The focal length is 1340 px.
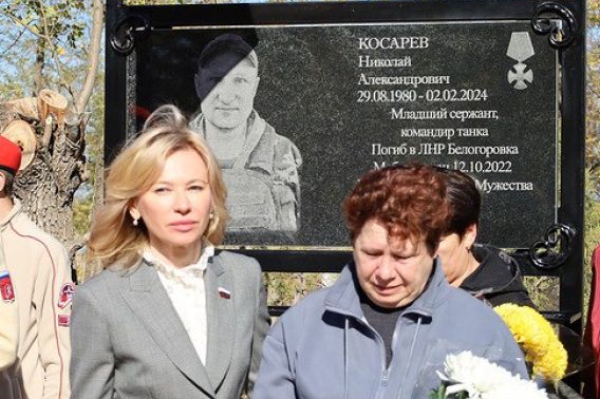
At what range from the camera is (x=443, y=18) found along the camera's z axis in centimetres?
543

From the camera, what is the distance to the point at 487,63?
17.8 ft

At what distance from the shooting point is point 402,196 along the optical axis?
10.6 feet

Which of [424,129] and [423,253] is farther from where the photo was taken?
[424,129]

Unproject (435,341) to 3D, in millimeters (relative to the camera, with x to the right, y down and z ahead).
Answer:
(318, 332, 3123)

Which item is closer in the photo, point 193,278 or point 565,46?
point 193,278

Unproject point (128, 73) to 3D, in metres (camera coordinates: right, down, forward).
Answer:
(-0.73, -0.54, 5.72)

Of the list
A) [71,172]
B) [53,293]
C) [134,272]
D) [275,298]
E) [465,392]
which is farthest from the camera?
[275,298]

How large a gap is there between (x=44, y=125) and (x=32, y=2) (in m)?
7.29

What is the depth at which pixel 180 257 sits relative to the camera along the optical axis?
3645 mm

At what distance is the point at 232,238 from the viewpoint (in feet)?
18.4

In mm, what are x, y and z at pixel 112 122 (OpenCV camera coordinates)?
(-777, -317, 5546)

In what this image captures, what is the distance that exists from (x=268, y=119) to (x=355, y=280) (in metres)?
2.35

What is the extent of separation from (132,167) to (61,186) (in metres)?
9.07

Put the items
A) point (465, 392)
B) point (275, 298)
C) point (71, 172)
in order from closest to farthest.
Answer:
point (465, 392)
point (71, 172)
point (275, 298)

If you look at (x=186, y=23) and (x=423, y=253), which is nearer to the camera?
(x=423, y=253)

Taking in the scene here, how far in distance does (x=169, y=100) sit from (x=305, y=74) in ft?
1.95

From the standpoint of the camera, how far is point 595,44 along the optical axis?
80.8 ft

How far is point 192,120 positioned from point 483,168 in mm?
1243

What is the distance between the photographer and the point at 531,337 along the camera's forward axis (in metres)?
3.80

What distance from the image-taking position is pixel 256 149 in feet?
18.5

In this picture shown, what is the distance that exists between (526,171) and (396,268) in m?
2.24

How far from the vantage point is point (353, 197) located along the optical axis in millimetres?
3312
